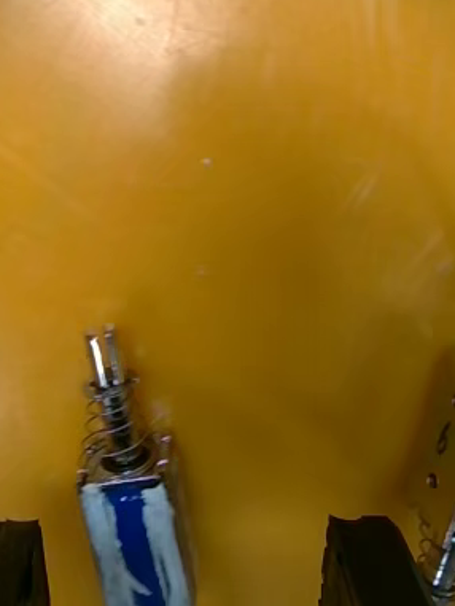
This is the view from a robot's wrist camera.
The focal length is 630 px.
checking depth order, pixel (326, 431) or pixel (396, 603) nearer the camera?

pixel (396, 603)

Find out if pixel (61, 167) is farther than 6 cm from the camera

Yep

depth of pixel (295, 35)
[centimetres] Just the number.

9.8

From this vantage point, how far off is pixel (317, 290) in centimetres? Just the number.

11.1

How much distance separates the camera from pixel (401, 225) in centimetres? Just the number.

10.8

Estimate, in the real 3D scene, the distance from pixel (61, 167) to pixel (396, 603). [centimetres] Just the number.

8.2

